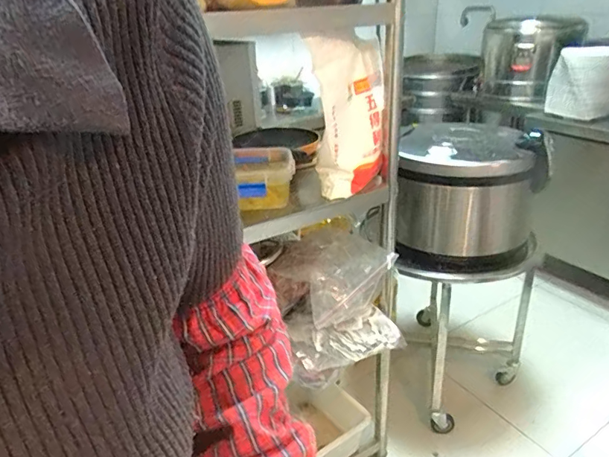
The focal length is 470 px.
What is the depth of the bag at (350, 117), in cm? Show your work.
Opposite edges: (342, 36), (354, 194)
Real size ~ 32.7 cm
Apparent size = sqrt((354 - 342)**2 + (194 - 36)**2) = 158 px
Depth = focal length * real size / apparent size = 470 * 32.7 / 158 = 97.3 cm
